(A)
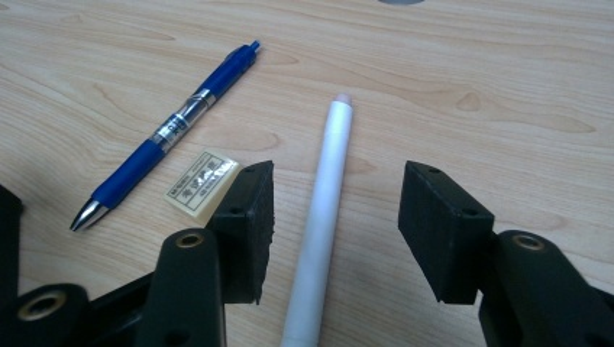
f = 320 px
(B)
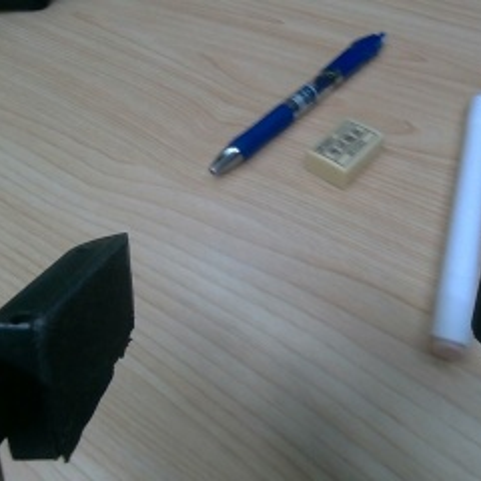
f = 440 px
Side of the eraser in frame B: right.
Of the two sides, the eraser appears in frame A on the left.
